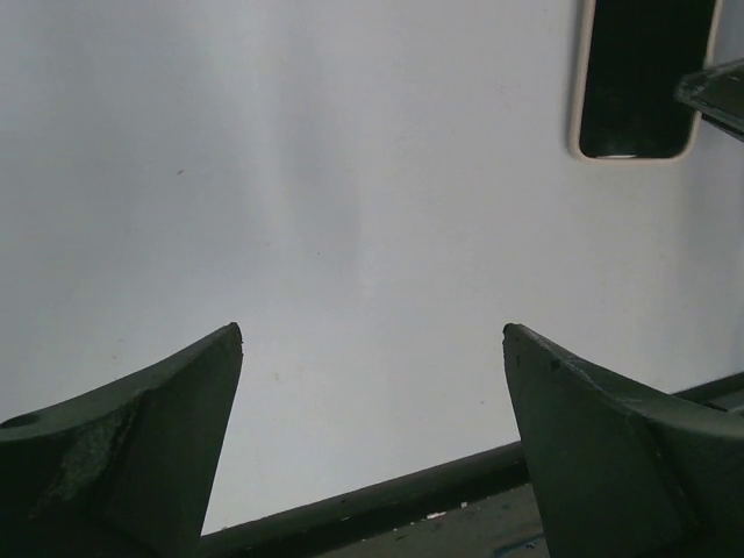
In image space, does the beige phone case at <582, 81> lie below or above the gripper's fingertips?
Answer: above
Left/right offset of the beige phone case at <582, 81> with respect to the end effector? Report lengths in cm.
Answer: 13.4 centimetres right
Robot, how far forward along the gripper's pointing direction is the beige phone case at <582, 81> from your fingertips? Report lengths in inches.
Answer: 7.8 inches
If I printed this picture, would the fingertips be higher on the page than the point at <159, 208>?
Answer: no
